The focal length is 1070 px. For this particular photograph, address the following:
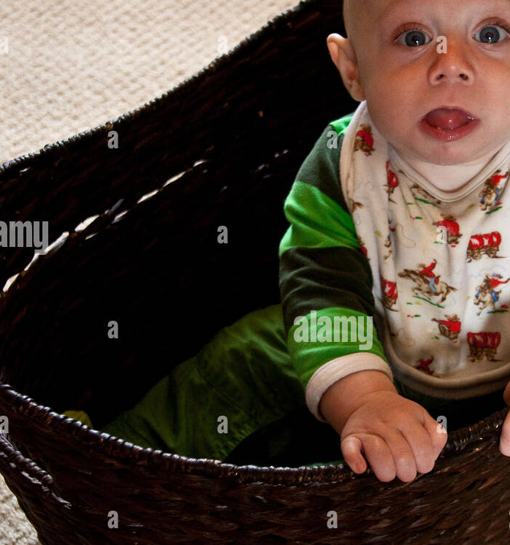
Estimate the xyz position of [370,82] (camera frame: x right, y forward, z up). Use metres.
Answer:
(0.08, 0.78, 0.14)

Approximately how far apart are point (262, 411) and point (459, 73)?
37cm

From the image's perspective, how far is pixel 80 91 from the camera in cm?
136

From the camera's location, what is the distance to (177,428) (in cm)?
97

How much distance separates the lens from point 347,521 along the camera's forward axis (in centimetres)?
67

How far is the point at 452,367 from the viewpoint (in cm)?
87

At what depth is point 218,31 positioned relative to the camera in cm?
143

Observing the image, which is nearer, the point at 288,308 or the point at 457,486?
the point at 457,486

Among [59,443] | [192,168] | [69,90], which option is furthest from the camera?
[69,90]

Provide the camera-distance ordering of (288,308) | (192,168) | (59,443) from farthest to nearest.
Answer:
(192,168) → (288,308) → (59,443)

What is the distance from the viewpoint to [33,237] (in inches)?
34.5

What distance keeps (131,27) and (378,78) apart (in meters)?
0.73

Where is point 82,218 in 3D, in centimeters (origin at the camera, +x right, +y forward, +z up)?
(-15, 93, 5)

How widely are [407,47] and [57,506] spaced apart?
399mm

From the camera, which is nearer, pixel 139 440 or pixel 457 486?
pixel 457 486

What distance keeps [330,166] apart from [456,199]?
11 centimetres

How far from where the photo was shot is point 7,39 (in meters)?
1.43

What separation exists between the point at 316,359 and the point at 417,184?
0.56 feet

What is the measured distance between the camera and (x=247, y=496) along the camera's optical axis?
0.63 meters

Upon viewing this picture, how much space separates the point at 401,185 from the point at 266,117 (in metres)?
0.23

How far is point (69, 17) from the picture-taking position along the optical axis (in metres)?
1.46

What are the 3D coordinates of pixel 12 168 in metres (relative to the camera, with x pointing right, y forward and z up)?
(-0.18, 0.84, 0.08)

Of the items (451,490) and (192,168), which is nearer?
(451,490)
